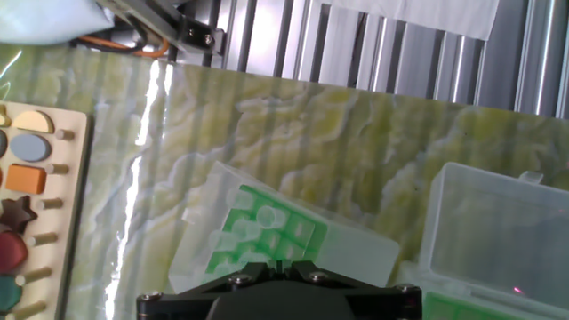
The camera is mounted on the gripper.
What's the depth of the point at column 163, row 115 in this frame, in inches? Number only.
17.4

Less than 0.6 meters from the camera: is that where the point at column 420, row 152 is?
Yes

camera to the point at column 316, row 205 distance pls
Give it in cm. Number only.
41.6

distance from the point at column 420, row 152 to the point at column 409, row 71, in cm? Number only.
8.4

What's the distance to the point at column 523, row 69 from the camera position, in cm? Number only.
40.2

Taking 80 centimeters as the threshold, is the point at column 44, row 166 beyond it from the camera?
No

